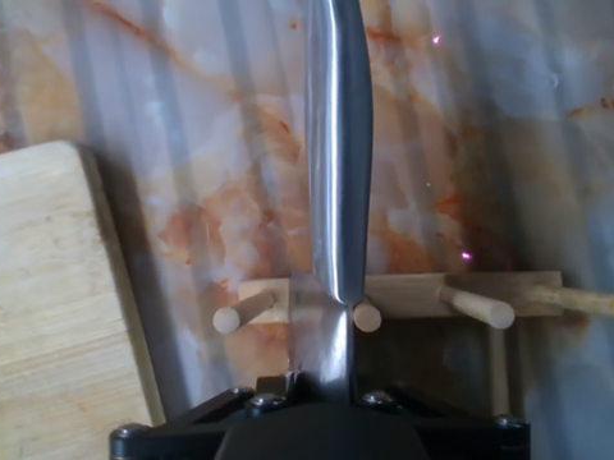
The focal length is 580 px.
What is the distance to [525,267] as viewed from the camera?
0.290 metres

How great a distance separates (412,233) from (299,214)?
0.058 m

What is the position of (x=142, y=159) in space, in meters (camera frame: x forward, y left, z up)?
(0.301, 0.084, 0.036)

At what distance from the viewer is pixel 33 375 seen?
0.922 ft

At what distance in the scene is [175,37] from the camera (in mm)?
302

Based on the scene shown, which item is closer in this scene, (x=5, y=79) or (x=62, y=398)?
(x=62, y=398)

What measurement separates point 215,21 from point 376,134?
10.2 centimetres

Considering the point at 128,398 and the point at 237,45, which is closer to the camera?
the point at 128,398

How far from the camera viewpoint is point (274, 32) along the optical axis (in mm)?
300

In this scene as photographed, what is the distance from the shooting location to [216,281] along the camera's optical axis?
29.7 centimetres

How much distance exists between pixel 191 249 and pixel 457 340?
14.3cm

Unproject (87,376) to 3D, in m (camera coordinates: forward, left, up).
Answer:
(0.280, 0.104, -0.069)

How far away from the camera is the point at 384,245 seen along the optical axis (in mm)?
293

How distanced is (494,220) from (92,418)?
0.717 feet

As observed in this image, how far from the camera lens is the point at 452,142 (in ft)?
0.963

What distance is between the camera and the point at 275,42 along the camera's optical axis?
0.299 m

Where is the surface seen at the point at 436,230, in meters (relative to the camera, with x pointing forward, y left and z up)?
(0.292, -0.066, 0.000)

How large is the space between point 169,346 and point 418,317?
0.416ft

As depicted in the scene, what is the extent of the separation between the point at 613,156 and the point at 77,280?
0.893ft

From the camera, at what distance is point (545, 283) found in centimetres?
27.3
